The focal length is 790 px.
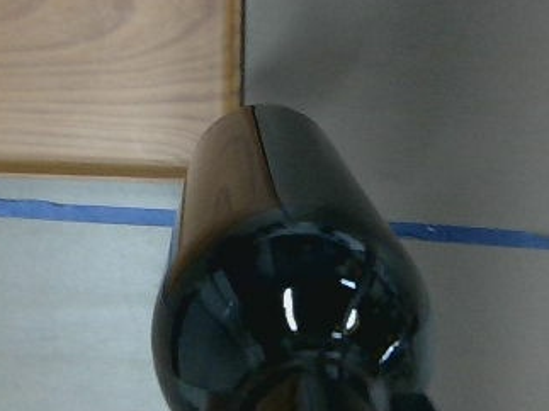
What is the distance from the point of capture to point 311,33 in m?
0.418

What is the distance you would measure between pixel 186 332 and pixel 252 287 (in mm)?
21

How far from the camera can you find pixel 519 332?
462 millimetres

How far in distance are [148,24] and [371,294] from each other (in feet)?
0.878

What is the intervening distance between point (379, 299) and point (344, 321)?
12mm

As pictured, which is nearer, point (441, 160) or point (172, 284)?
point (172, 284)

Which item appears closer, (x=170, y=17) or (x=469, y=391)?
(x=170, y=17)

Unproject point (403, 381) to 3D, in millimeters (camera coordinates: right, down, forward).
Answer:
(31, 42, 192)

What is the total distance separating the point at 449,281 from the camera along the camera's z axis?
454 mm

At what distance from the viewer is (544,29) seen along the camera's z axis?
1.379ft

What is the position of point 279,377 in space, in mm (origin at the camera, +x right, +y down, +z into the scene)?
(1, 37, 171)

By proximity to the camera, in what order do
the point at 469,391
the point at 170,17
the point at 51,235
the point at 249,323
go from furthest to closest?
the point at 469,391, the point at 51,235, the point at 170,17, the point at 249,323

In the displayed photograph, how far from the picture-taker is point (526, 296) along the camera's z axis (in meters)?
0.457

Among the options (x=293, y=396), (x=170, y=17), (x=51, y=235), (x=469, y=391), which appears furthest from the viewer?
(x=469, y=391)

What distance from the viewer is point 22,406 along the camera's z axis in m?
0.467

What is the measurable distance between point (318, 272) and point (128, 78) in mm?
263

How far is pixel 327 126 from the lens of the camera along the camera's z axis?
1.411 ft

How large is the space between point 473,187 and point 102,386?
24.2 cm

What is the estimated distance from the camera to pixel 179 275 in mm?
198

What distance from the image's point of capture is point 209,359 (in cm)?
18.6

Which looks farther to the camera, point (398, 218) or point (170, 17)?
point (398, 218)

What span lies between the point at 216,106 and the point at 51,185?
4.04 inches

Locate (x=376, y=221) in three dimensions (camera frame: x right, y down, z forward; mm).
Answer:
(27, 4, 209)
